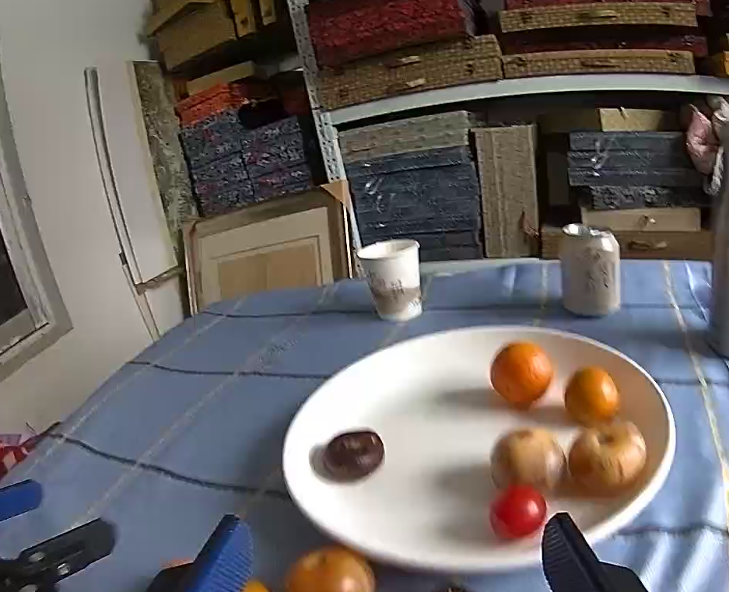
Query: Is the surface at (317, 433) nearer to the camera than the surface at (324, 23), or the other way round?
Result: The surface at (317, 433).
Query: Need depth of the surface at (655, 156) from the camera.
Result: Approx. 1.12 m.
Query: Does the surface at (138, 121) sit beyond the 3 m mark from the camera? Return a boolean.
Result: False
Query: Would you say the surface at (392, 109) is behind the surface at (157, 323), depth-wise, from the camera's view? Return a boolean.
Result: False
